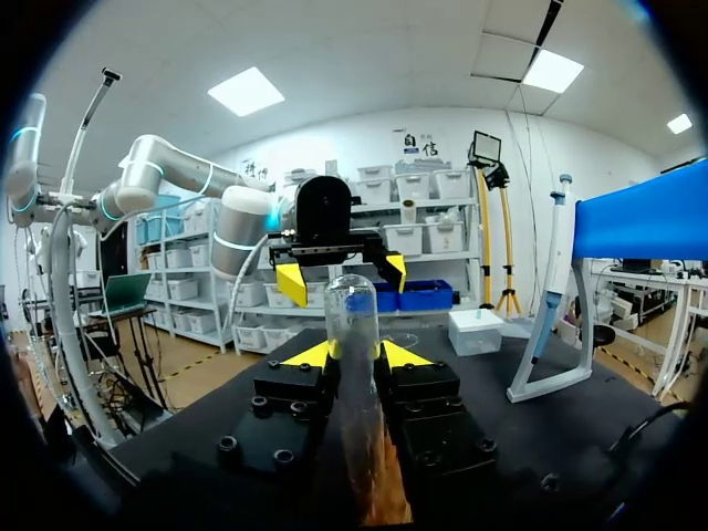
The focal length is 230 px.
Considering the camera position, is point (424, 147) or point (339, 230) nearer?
point (339, 230)

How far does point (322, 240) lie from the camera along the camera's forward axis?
0.916 ft

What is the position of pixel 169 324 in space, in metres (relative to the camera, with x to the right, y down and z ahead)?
(-2.647, 0.917, 2.381)

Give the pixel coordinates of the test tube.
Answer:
[352,323]

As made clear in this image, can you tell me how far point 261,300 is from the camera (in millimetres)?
2225

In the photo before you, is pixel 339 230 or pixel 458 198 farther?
pixel 458 198

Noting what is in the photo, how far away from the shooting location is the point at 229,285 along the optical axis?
6.871 feet

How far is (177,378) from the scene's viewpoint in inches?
55.74

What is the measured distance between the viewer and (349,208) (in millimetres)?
287

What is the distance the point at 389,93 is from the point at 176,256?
315.0 cm

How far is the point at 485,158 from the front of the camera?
56.48 inches

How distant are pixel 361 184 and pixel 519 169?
5.807 feet

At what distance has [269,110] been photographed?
6.782 ft

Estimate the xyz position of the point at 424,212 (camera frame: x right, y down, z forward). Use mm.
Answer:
(561, -397, 1923)

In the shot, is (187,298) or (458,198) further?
(187,298)

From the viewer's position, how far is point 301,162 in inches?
98.46

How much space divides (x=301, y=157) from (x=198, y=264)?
171.9cm

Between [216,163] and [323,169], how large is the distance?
184.4 cm
